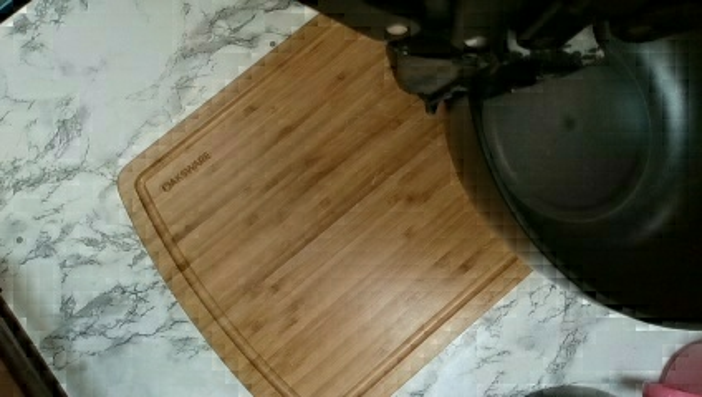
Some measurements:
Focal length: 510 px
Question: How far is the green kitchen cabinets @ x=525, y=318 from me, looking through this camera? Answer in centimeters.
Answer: not in this picture

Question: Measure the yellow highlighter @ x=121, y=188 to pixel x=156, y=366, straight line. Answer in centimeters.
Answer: not visible

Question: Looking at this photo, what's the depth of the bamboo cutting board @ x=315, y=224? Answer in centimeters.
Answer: around 43.5 centimetres

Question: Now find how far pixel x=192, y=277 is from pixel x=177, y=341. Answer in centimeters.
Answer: around 5.7 centimetres

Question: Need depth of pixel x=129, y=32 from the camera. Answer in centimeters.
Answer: around 49.8 centimetres

